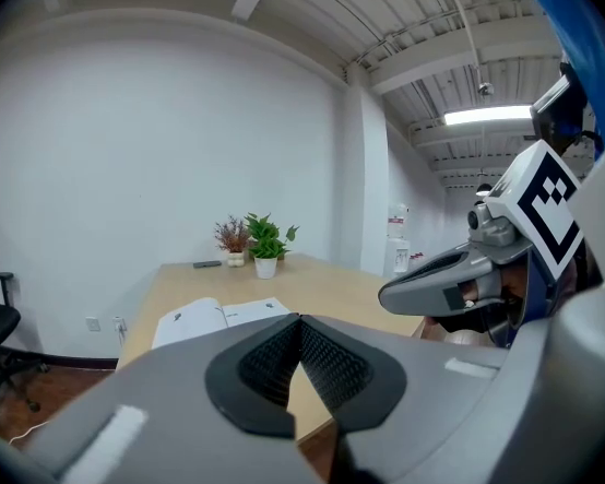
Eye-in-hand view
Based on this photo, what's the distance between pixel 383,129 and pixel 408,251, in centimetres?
Roughly 159.8 centimetres
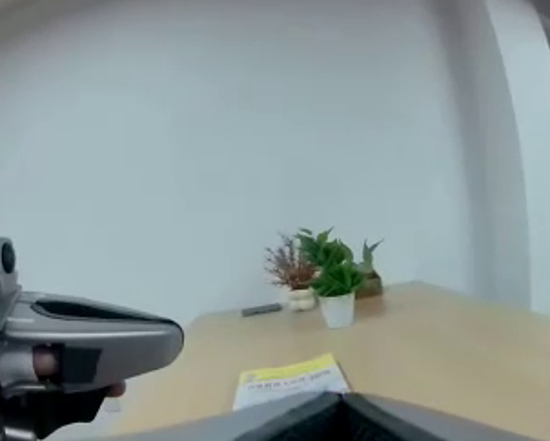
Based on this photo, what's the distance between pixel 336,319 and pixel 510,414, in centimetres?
Roughly 52.4 centimetres
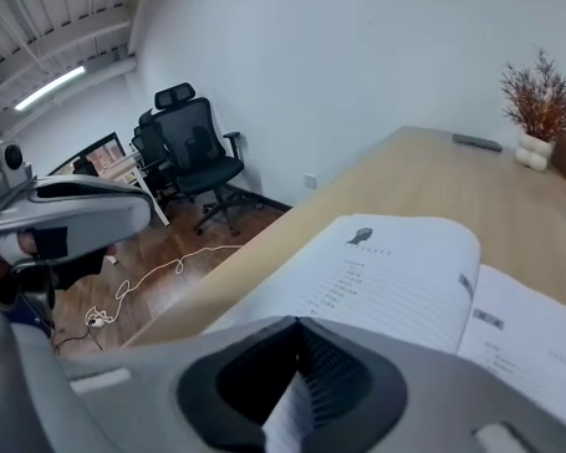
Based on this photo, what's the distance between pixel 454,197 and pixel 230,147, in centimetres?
Roughly 170.3 centimetres
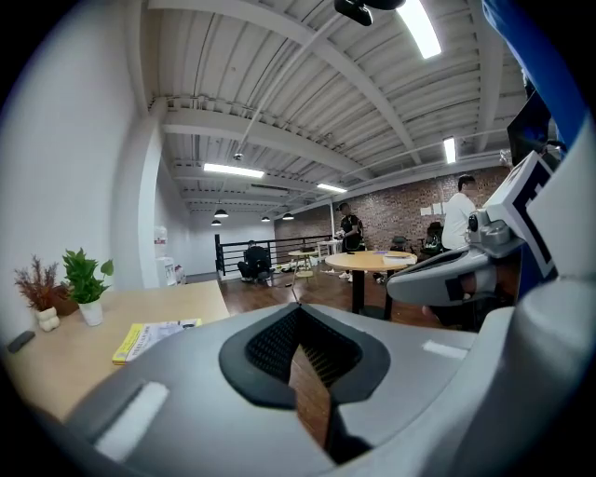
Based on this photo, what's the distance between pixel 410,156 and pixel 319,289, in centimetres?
Roughly 418.0 centimetres
